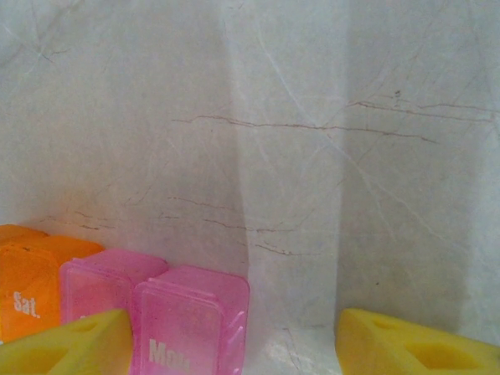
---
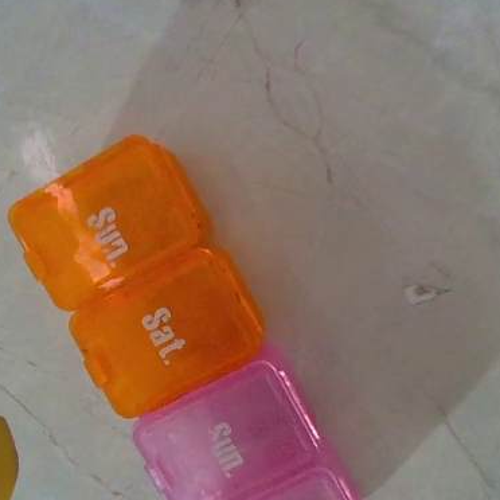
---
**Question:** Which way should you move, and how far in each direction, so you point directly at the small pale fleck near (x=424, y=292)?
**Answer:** Shift it 0.039 m to the right and 0.000 m up.

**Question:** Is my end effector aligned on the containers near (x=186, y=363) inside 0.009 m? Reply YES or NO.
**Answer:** NO

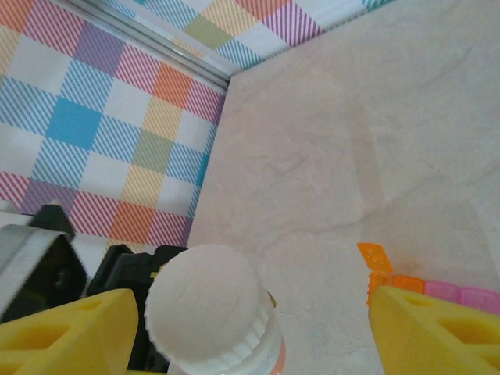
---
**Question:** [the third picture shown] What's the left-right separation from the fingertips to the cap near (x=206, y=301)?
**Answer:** 0.015 m to the left, more or less.

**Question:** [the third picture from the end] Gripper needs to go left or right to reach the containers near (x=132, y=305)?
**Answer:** Hmm, left.

